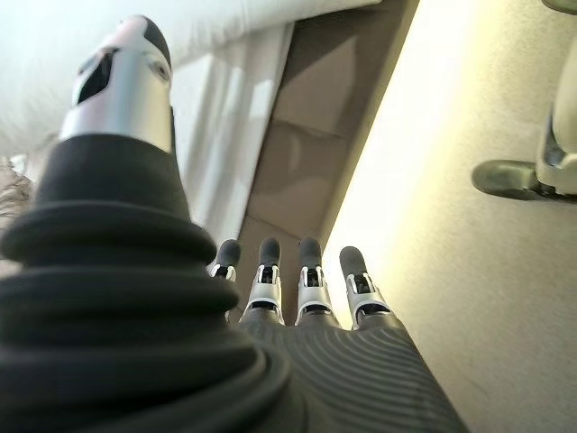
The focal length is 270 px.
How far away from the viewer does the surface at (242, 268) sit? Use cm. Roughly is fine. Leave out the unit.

62

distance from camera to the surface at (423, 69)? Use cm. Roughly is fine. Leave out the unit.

55

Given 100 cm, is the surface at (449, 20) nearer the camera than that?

Yep

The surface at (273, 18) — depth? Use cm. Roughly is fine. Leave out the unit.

39

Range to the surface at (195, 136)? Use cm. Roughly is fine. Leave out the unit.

49

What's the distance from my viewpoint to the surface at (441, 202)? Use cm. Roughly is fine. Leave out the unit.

54

